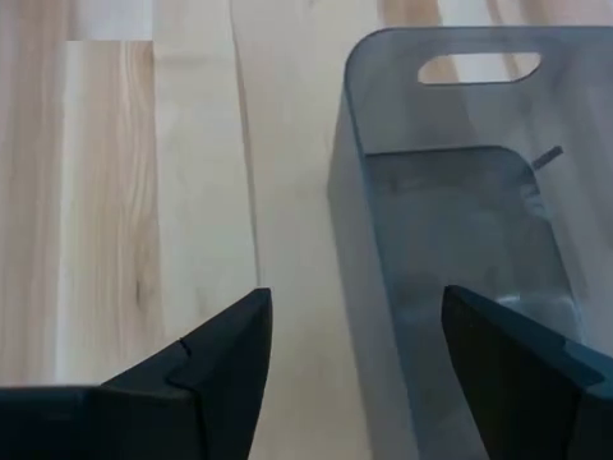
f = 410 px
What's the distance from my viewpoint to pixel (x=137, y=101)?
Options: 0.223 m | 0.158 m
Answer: 0.223 m
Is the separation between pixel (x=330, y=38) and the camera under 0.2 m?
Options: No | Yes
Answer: No
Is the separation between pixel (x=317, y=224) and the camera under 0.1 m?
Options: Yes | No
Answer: No
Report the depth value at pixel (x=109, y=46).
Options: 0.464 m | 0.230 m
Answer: 0.230 m
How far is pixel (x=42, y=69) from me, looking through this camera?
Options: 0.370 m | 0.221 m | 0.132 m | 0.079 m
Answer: 0.221 m
